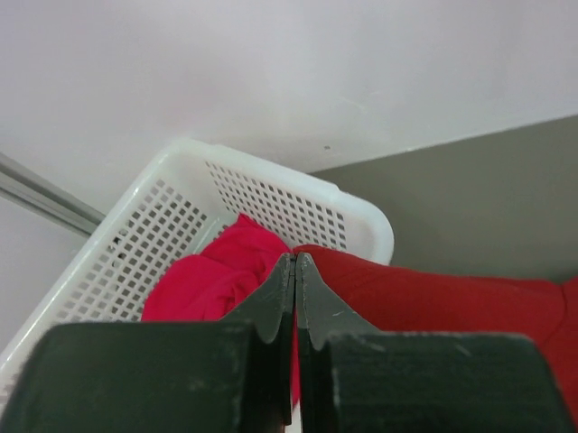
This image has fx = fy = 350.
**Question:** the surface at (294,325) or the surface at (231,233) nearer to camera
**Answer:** surface at (294,325)

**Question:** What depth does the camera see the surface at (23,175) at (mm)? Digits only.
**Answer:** 398

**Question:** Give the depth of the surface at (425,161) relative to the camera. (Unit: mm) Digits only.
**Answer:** 393

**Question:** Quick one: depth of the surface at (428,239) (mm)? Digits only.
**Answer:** 353

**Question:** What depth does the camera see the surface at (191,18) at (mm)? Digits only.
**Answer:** 259

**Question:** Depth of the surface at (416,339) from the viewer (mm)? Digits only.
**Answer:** 33

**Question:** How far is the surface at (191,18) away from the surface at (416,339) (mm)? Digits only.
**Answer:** 290

